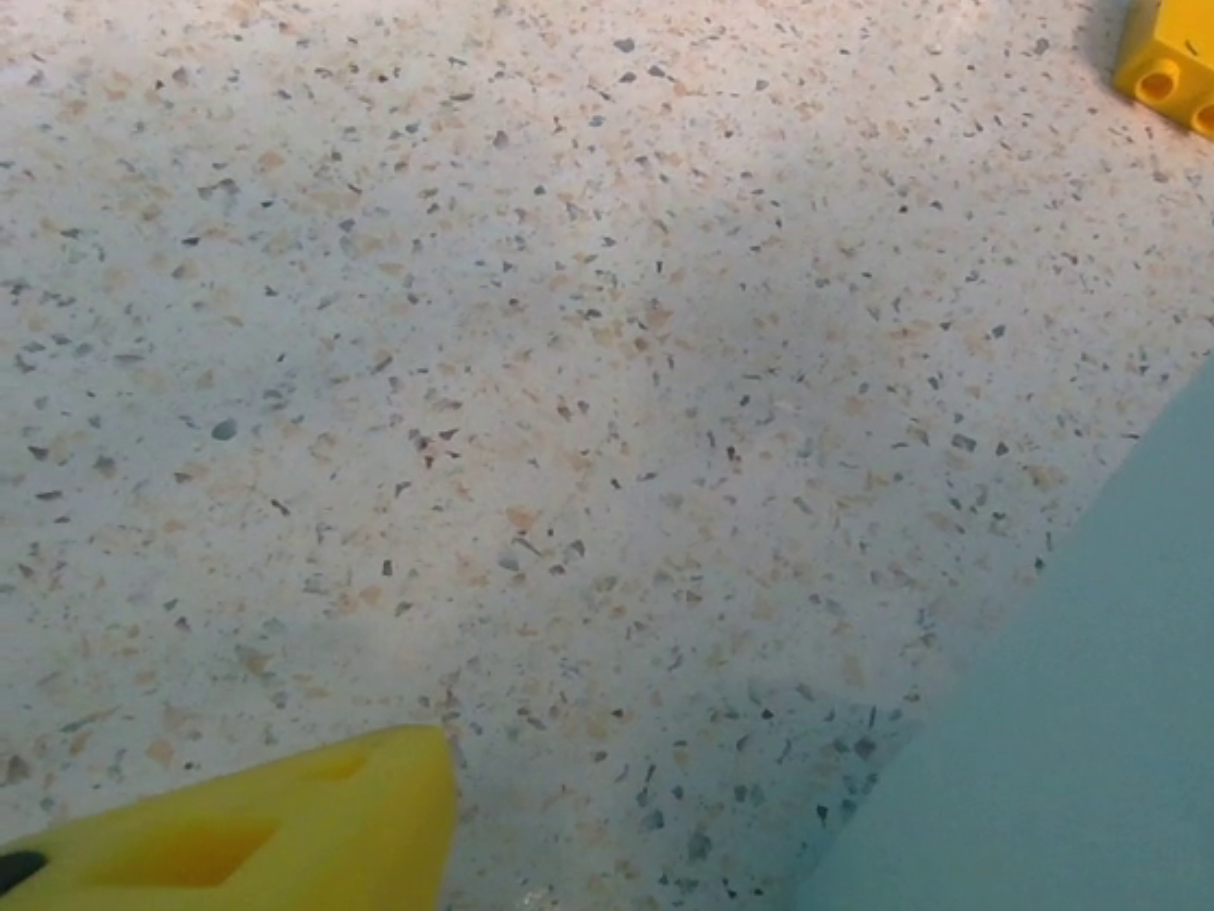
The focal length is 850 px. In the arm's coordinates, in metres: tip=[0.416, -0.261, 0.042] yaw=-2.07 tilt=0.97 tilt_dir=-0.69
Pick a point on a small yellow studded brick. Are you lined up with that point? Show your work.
Small yellow studded brick: pixel (1195, 44)
Where the gripper would land if it went straight down: (656, 796)
Gap right in the image ≈ 0.122 m
Gap up in the image ≈ 0.169 m
Image right, in the arm's axes = (cos(yaw), sin(yaw)) = (cos(-2.07), sin(-2.07)) = (-0.479, -0.878)
Image up, in the arm's axes = (-sin(yaw), cos(yaw)) = (0.878, -0.479)
Move = gap right · image right + gap up · image up = 0.122 · (-0.479, -0.878) + 0.169 · (0.878, -0.479) = (0.090, -0.188) m
Goal = tip + move = (0.416, -0.261) + (0.090, -0.188) = (0.506, -0.449) m
Length of the move = √(0.090² + (-0.188)²) = 0.208 m
Lined up (within 0.02 m)? 0.208 ≥ 0.02, so no
